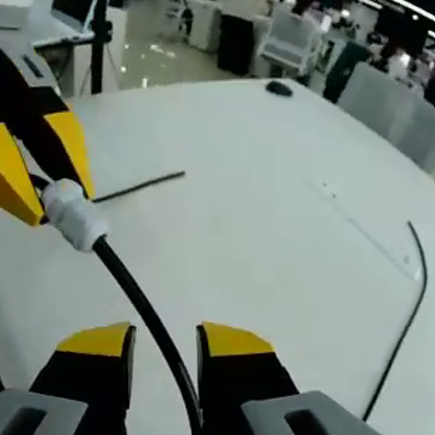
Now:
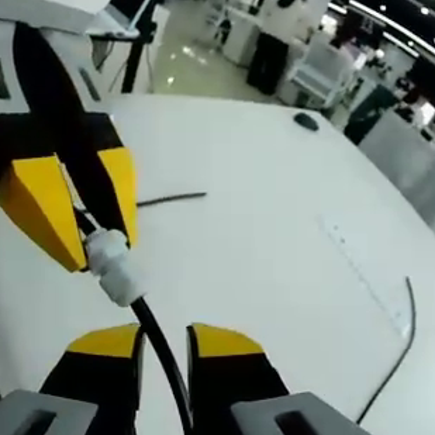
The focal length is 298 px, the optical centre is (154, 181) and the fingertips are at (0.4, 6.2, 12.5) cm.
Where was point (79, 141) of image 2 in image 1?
[28, 114]
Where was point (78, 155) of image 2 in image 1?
[26, 123]
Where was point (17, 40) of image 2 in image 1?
out of view
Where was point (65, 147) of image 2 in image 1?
[14, 118]
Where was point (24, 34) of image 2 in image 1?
out of view
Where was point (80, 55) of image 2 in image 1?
[21, 45]
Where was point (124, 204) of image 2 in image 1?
[75, 157]
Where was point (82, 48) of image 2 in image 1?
[22, 39]
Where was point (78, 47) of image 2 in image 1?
[18, 38]
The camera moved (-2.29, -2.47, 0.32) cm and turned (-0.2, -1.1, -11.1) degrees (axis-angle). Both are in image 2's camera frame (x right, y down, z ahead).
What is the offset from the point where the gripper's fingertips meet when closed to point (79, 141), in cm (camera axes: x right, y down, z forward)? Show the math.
Match in image 1: (28, 114)
Lens distortion: too large to triangulate
Depth by eye ≈ 13.9 cm
Right of the camera = (x - centre x) * depth / focal length = (79 - 154) * 13.9 / 298 = -3.5 cm
Down from the camera = (y - centre y) * depth / focal length = (141 - 181) * 13.9 / 298 = -1.9 cm
From the fingertips = (right, down, depth) - fingertips = (-3.5, -1.9, 13.9) - (0.4, 6.2, 12.5) = (-3.9, -8.1, 1.4) cm
Between the fingers? no
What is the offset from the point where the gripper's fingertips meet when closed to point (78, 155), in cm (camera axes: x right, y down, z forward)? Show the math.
Match in image 1: (26, 123)
Lens distortion: too large to triangulate
Depth by eye ≈ 14.0 cm
Right of the camera ≈ -3.7 cm
Down from the camera ≈ -1.3 cm
From the fingertips = (right, down, depth) - fingertips = (-3.7, -1.3, 14.0) - (0.4, 6.2, 12.5) = (-4.1, -7.5, 1.5) cm
Between the fingers? no
